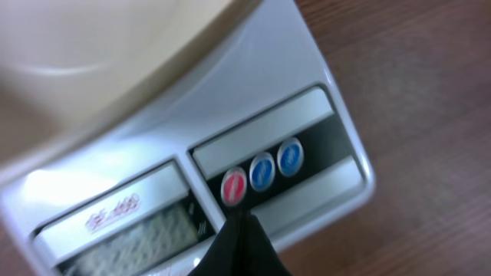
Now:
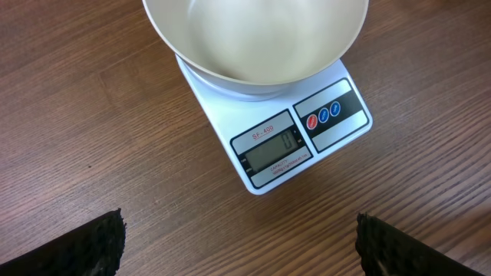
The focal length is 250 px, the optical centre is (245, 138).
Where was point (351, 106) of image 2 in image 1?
[328, 151]
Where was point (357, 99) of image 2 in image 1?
[345, 133]
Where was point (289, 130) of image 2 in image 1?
[181, 207]
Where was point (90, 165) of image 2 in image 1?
out of view
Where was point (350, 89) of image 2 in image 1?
[332, 112]
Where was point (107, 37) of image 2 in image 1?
out of view
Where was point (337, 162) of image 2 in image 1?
[293, 255]
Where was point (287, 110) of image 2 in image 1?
[174, 159]
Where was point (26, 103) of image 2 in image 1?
out of view
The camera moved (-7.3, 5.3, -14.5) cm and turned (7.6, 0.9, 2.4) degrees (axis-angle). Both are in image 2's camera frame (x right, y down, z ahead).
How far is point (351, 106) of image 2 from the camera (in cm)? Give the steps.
In image 1: (328, 151)
Lens distortion: small
Corrected for the turn = (328, 151) rotated by (-7.6, -0.9, -2.4) degrees = (326, 181)
Shift in y = 181 - 106 = 75 px
Pixels from centre = 181 - 138 = 43 px
Depth = (focal length × move down - pixels from centre × move ahead) / shift = (250 × 5.3 - 43 × (-14.5)) / 75 = (1325 - (-623.5)) / 75 = 1948.5 / 75 = 26.0 cm
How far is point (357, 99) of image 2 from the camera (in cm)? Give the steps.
In image 1: (345, 133)
Lens distortion: small
Corrected for the turn = (345, 133) rotated by (-7.6, -0.9, -2.4) degrees = (341, 162)
Shift in y = 162 - 99 = 63 px
Pixels from centre = 162 - 138 = 24 px
Depth = (focal length × move down - pixels from centre × move ahead) / shift = (250 × 5.3 - 24 × (-14.5)) / 63 = (1325 - (-348)) / 63 = 1673 / 63 = 26.6 cm
